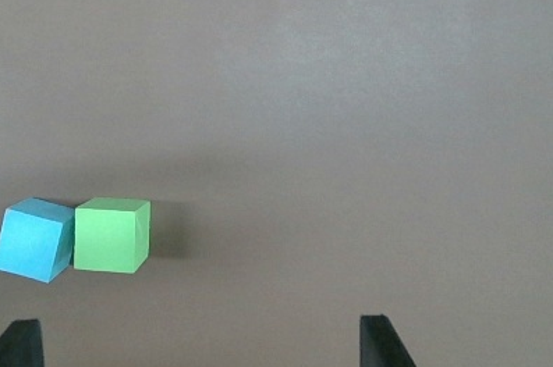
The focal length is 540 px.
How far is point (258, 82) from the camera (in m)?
0.564
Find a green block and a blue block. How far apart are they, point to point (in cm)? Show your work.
Green block: pixel (110, 224), depth ≈ 51.4 cm
Blue block: pixel (35, 243), depth ≈ 52.0 cm
Gap across the image ≈ 7.7 cm
Depth gap = 52.0 − 51.4 = 0.6 cm
Distance = √(gap across the image² + depth gap²) = √(7.7² + 0.6²) = 7.7 cm
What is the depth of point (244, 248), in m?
0.573
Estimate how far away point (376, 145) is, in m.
0.562
